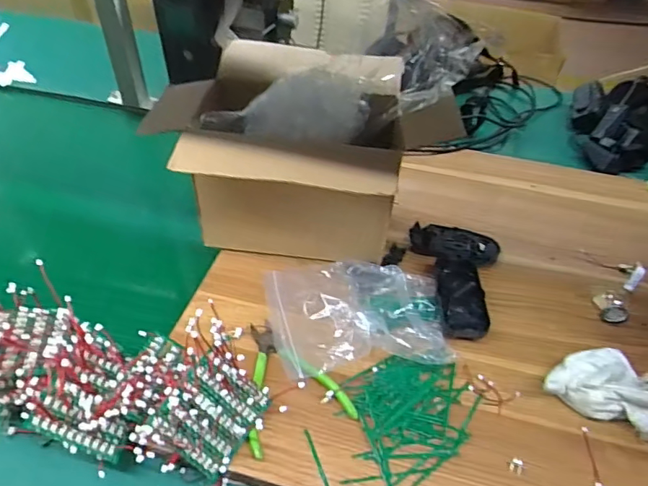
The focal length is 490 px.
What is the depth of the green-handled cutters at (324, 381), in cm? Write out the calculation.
Endpoints: (261, 325), (260, 460)
Actual size ~ 13.6 cm
Size in pixels = sqrt((261 - 260)**2 + (460 - 325)**2) = 135 px
Distance from the camera = focal length * actual size / size in pixels = 490 * 13.6 / 135 = 49.4 cm
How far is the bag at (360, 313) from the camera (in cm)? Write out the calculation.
Endpoints: (269, 326), (436, 308)
Actual size ~ 18.6 cm
Size in pixels = sqrt((436 - 269)**2 + (326 - 308)**2) = 168 px
Distance from the camera = focal length * actual size / size in pixels = 490 * 18.6 / 168 = 54.2 cm
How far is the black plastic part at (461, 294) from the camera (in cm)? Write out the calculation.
Endpoints: (455, 259), (469, 340)
Actual size ~ 9.7 cm
Size in pixels = sqrt((469 - 455)**2 + (340 - 259)**2) = 82 px
Distance from the camera = focal length * actual size / size in pixels = 490 * 9.7 / 82 = 58.0 cm
